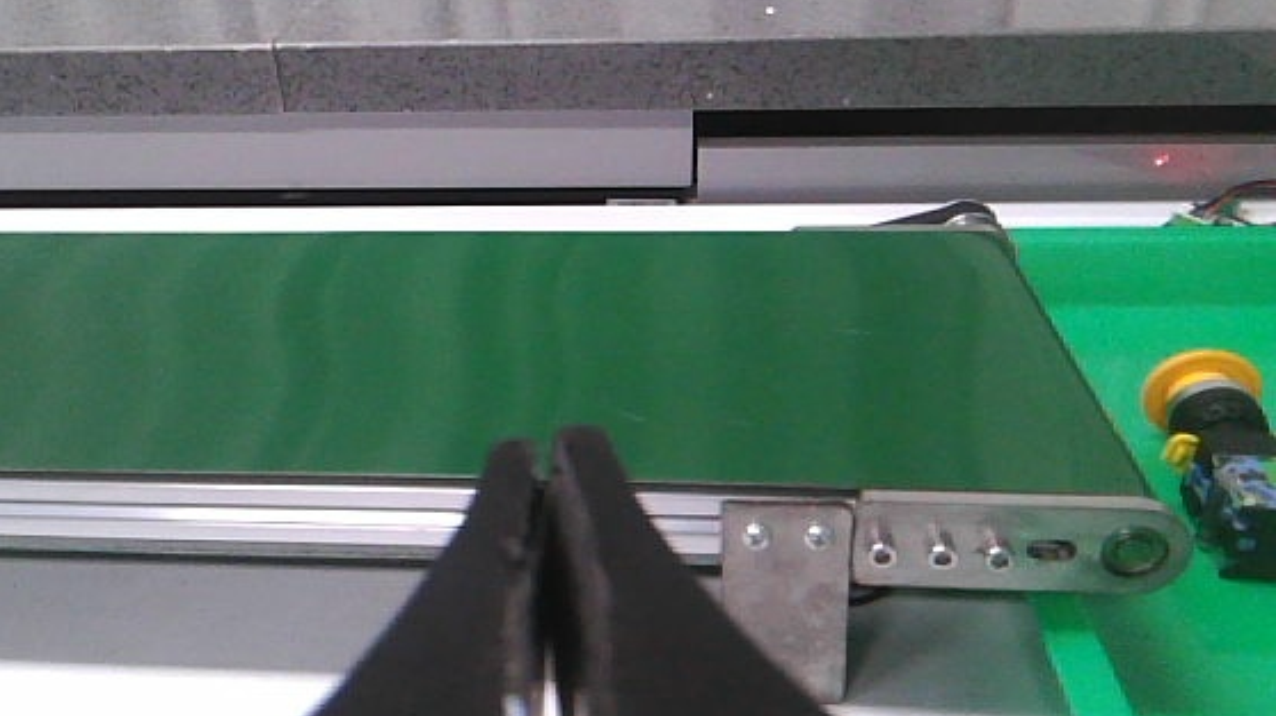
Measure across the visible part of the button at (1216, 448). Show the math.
Physical size ≈ 8.2 cm
Edge pixels: (1191, 352), (1250, 578)
Size in the image = √((1250 − 1191)² + (578 − 352)²) = 234 px
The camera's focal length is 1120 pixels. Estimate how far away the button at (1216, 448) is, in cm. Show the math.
Distance from the camera = focal length × physical size / size in the image = 1120 × 8.2 / 234 = 39.2 cm
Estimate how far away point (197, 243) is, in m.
0.446
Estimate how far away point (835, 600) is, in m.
0.305
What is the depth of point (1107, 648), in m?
0.330
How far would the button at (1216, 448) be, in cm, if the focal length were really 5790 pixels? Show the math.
Distance from the camera = focal length × physical size / size in the image = 5790 × 8.2 / 234 = 202.9 cm
